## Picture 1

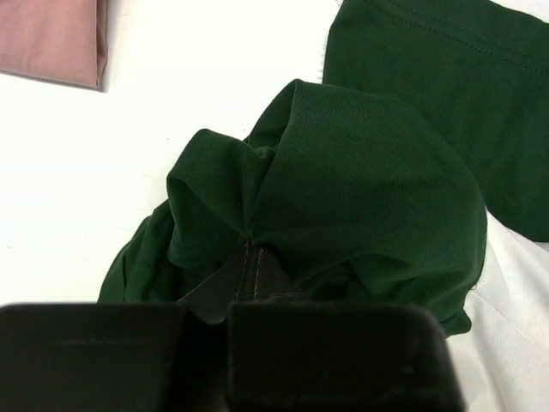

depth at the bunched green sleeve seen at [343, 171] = 13cm
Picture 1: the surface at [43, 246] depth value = 24cm
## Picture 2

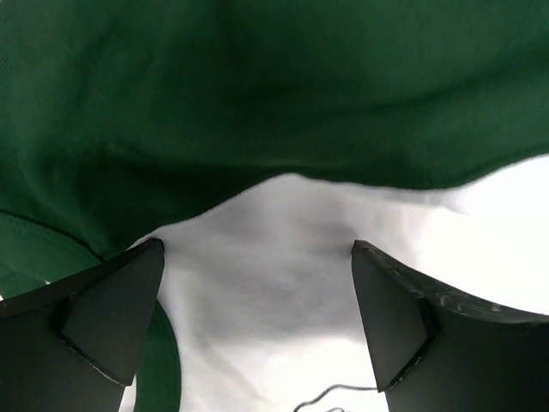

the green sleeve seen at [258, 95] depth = 12cm
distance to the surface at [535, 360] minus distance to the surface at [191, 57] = -7cm
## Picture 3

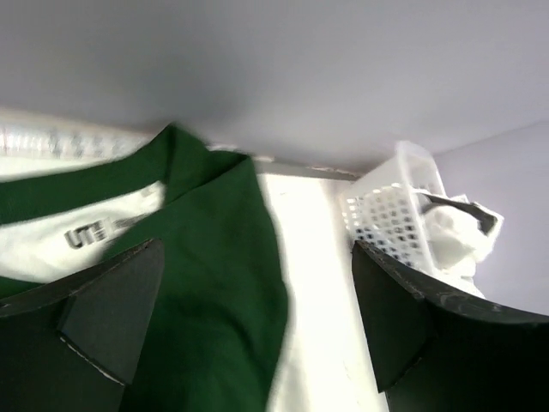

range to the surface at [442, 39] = 21cm
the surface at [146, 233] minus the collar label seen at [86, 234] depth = 3cm
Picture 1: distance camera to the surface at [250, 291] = 9cm
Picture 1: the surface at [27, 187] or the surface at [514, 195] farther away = the surface at [27, 187]
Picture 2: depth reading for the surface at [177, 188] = 14cm
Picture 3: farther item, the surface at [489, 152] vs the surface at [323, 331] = the surface at [489, 152]
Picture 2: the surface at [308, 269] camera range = 16cm
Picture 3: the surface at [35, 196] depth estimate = 18cm
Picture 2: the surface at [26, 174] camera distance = 13cm
